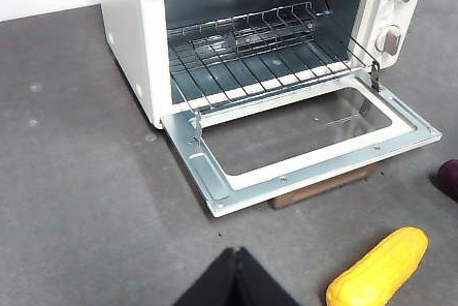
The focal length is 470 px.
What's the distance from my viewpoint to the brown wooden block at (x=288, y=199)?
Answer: Roughly 0.515 metres from the viewpoint.
